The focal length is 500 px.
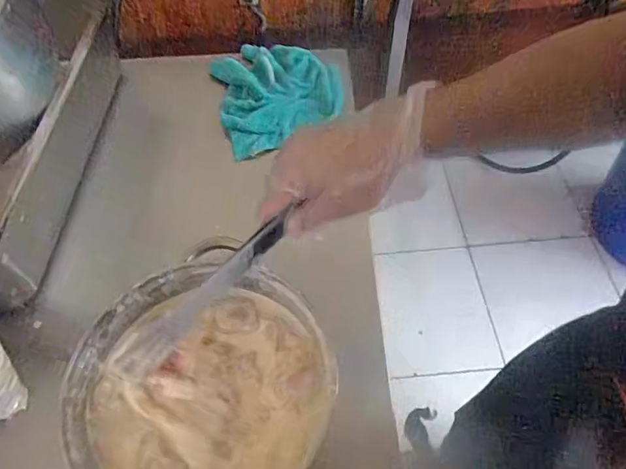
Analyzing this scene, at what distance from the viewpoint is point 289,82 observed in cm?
79.7

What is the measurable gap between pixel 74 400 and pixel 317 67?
1.966ft

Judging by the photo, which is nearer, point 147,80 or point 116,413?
point 116,413

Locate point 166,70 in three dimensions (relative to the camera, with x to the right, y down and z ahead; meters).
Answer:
(-0.262, -0.293, 0.887)

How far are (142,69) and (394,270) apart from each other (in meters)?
1.04

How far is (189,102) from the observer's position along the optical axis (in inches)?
37.15

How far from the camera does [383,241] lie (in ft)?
5.15

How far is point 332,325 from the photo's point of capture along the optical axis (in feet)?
2.77

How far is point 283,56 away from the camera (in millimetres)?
822

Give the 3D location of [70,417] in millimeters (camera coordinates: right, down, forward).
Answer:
(-206, 155, 423)

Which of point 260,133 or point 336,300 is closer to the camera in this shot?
point 260,133

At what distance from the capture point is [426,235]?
1.60m

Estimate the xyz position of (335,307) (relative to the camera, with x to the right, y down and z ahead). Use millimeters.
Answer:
(38, 125, 848)

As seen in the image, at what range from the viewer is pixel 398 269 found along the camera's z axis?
1645 mm

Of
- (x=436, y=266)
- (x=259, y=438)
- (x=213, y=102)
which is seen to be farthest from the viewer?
(x=436, y=266)

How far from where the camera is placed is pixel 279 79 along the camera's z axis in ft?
2.63

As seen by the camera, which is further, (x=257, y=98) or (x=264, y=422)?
(x=257, y=98)

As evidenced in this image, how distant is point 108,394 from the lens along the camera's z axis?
1.467 feet

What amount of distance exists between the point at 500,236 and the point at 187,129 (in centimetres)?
109.2

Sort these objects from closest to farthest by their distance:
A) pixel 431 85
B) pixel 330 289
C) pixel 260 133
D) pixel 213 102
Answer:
pixel 431 85
pixel 260 133
pixel 330 289
pixel 213 102

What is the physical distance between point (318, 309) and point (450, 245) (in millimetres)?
900

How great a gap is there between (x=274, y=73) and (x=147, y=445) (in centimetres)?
58.6

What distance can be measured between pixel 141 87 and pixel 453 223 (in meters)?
1.04
